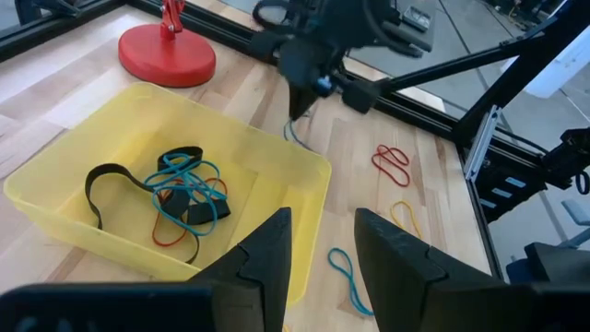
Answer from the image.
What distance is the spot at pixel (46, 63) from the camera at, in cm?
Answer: 40.4
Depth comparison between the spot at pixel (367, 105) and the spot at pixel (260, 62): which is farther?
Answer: spot at pixel (260, 62)
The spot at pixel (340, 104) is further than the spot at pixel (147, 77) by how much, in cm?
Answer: 14.6
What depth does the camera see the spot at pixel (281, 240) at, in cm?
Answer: 7.9
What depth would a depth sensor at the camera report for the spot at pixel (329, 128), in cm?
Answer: 52.3
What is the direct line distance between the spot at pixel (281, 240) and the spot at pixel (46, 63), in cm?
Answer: 49.8
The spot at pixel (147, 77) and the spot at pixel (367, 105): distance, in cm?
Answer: 32.1
